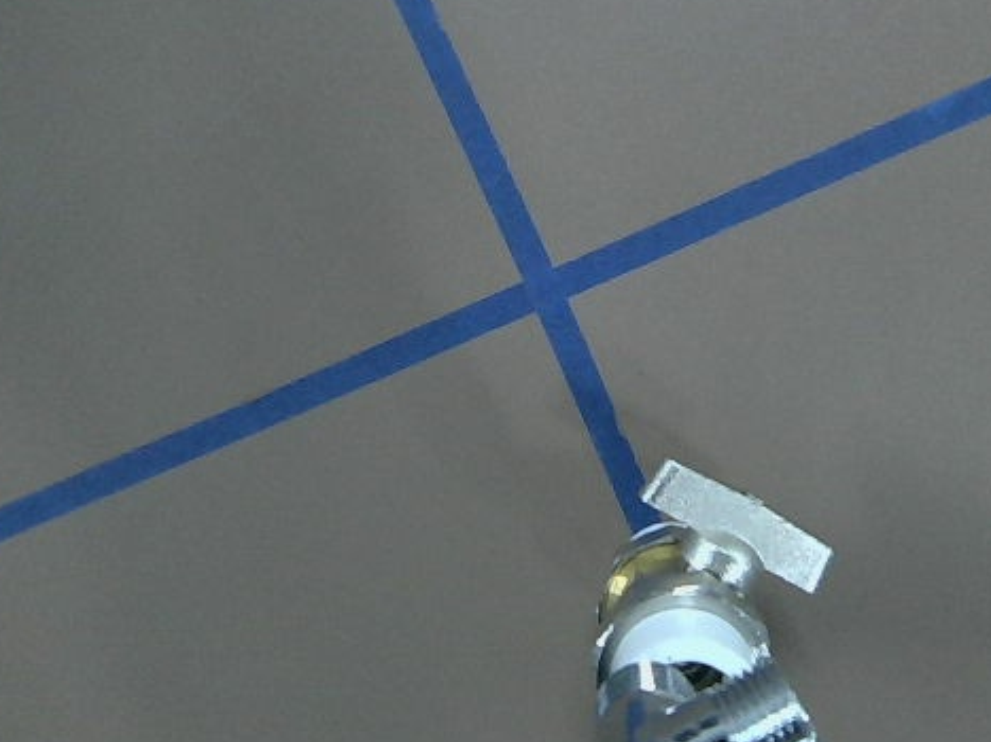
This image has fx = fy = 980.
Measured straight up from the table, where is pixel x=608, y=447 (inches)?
Its height is 0.0 inches.
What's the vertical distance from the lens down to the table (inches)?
The camera is at 11.5 inches.
